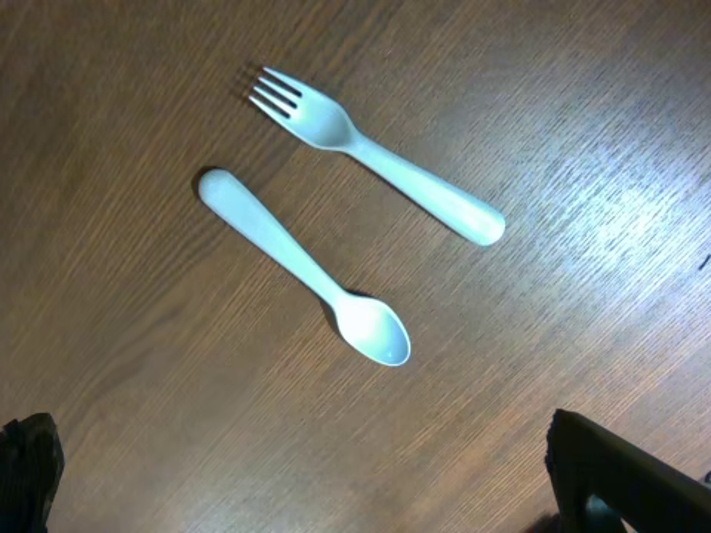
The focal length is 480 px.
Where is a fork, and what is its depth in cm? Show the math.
Pixel: (311, 116)
Endpoints: (256, 83), (502, 231)
Size in the image = √((502 - 256)² + (231 - 83)²) = 287 px
Real size ≈ 15.9 cm
Distance = focal length · real size / size in the image = 480 · 15.9 / 287 = 26.6 cm
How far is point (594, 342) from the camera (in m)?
0.307
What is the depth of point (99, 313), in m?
0.294
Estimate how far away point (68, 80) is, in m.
0.249
